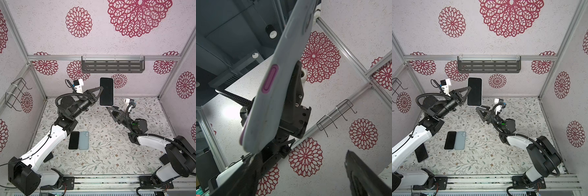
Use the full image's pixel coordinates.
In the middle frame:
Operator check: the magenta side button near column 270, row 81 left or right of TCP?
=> Left.
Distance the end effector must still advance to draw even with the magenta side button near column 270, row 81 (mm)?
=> About 14 mm.
